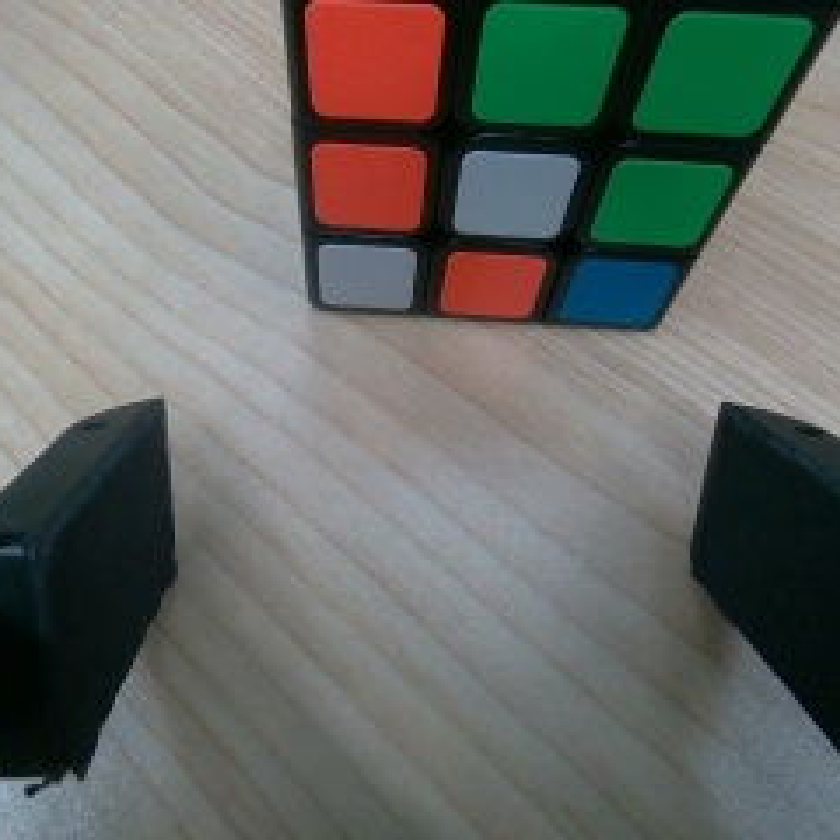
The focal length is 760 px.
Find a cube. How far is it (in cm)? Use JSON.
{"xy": [547, 159], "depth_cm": 9.1}
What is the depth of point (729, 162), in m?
0.090
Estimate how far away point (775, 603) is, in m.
0.077
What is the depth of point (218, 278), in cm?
12.7
